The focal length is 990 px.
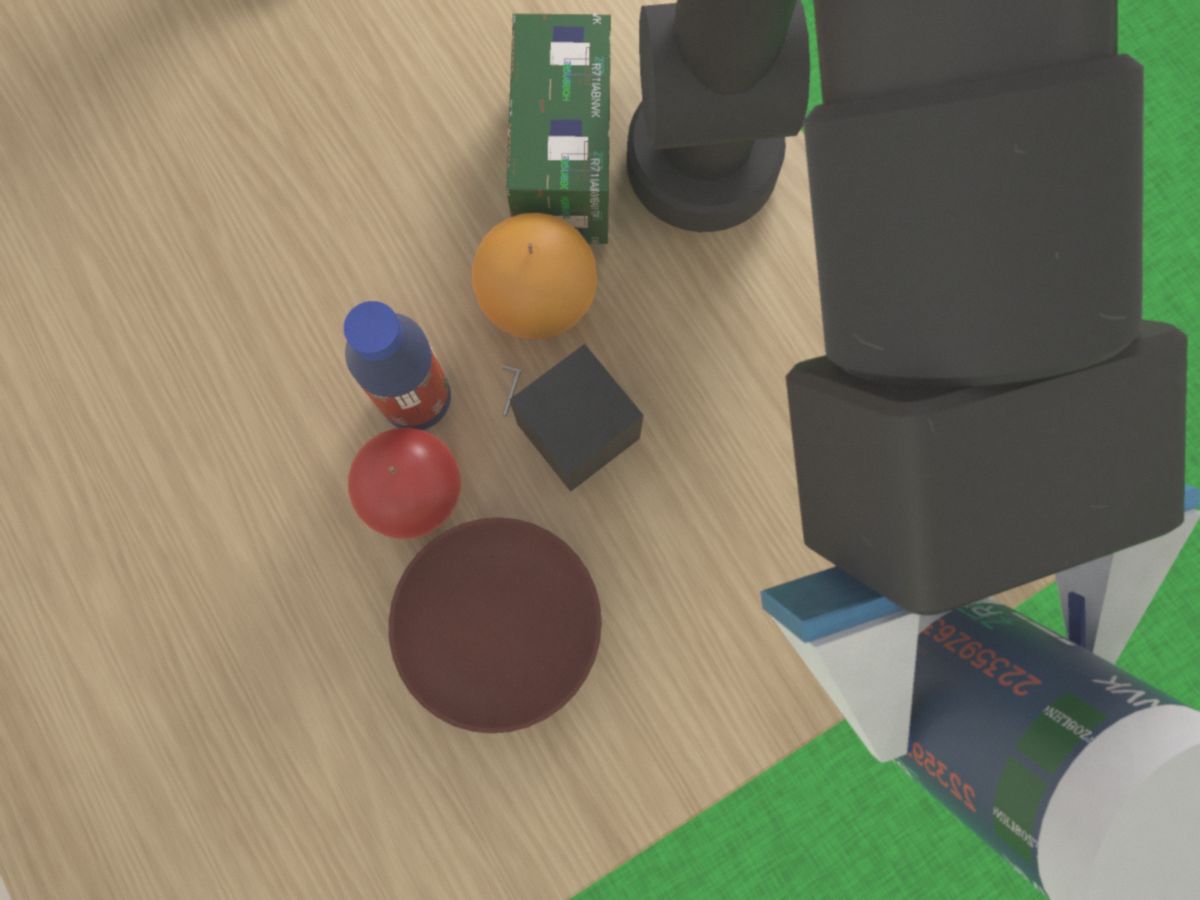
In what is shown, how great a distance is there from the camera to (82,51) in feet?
2.39

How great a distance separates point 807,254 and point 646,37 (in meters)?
0.19

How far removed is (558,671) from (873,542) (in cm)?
40.5

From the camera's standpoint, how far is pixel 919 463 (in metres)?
0.22

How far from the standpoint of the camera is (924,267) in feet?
0.69

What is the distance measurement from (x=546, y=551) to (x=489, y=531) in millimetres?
38

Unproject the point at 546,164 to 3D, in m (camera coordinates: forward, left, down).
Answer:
(0.622, 0.034, -0.179)

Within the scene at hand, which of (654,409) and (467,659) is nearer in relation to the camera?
(467,659)

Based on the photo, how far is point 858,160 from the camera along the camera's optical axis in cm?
21.4

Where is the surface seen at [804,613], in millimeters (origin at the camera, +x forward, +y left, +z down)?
(242, -50, 40)

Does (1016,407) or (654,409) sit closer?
(1016,407)

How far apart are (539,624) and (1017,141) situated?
47.8 centimetres

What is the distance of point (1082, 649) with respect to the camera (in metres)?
0.26

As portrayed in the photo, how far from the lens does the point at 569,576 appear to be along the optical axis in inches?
24.49

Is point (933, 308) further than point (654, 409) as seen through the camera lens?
No

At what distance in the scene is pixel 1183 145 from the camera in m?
1.56

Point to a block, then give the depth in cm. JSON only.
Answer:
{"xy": [577, 417], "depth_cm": 60.2}

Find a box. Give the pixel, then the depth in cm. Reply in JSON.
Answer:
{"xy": [560, 120], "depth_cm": 62.9}

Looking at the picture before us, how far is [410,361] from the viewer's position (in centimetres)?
56.4
